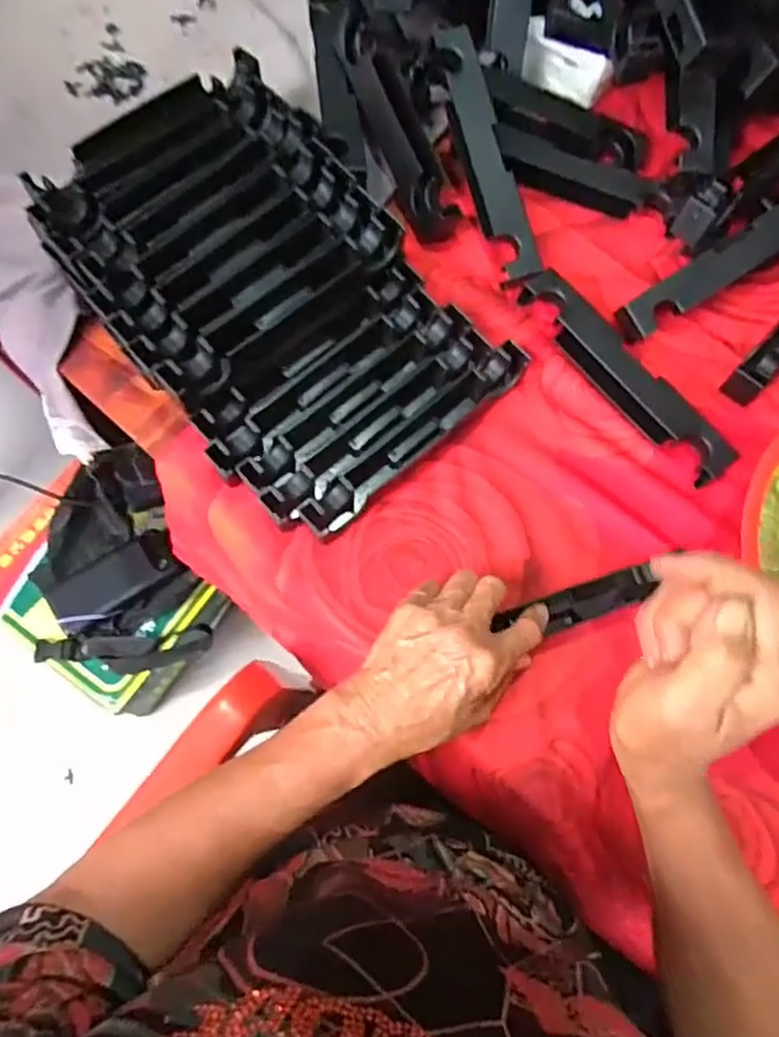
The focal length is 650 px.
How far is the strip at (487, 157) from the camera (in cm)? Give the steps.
Opposite edges: (446, 29), (525, 280)
Physical span ≈ 20.0 cm
Span in pixels = sqrt((525 - 446)^2 + (280 - 29)^2) = 263 px
Depth = focal length * physical span / span in pixels = 650 * 20.0 / 263 = 49.4 cm
